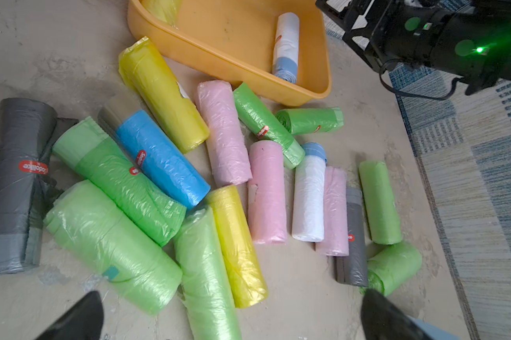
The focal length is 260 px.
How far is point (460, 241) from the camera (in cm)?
63.0
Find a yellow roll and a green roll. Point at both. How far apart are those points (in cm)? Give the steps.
Yellow roll: at (145, 72), depth ≈ 31.5 cm
Green roll: at (90, 227), depth ≈ 23.2 cm
Difference in the image plane ≈ 15.3 cm
Depth difference = 31.5 − 23.2 = 8.3 cm
Straight-line distance = √(difference in the image plane² + depth difference²) = √(15.3² + 8.3²) = 17.4 cm
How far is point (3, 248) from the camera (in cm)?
20.7
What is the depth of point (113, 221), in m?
0.245
